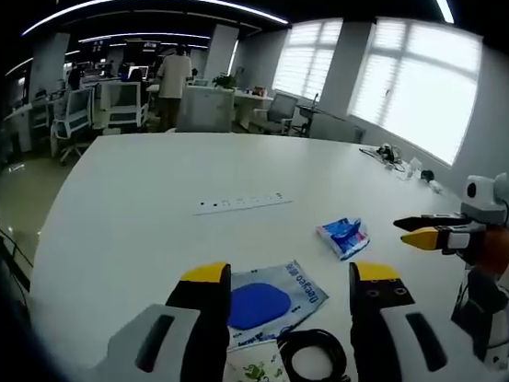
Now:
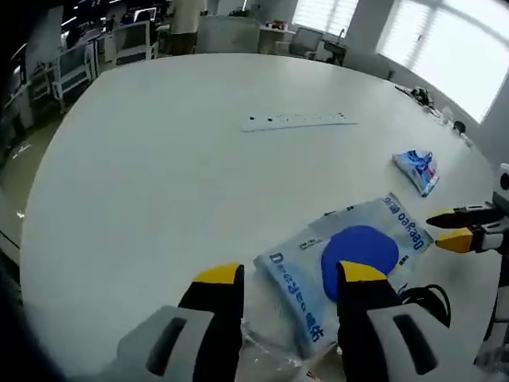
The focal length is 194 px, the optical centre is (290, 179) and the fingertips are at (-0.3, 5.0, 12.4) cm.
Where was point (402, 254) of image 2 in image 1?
[295, 305]
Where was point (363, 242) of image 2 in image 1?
[259, 294]
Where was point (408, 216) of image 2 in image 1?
[305, 278]
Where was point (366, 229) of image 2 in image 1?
[266, 286]
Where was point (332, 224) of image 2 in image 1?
[237, 281]
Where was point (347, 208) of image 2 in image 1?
[251, 271]
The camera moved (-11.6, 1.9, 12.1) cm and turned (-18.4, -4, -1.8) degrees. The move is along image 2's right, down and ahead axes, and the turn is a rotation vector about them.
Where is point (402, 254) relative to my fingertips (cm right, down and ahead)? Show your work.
Same point in image 1: (295, 305)
Lens distortion: too large to triangulate
Depth ≈ 20.2 cm
Right of the camera ≈ 14.2 cm
Down from the camera ≈ 9.5 cm
Offset = (right, down, depth) - fingertips = (14.2, 9.5, 20.2) - (-0.3, 5.0, 12.4) = (14.5, 4.5, 7.8) cm
If I closed now, would that point be between the fingertips? no
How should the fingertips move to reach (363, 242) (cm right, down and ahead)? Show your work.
Same point in image 1: (259, 294)
Lens distortion: too large to triangulate
Depth ≈ 20.0 cm
Right of the camera ≈ 8.2 cm
Down from the camera ≈ 7.1 cm
Offset = (right, down, depth) - fingertips = (8.2, 7.1, 20.0) - (-0.3, 5.0, 12.4) = (8.5, 2.1, 7.6) cm
If I closed now, would that point be between the fingertips? no
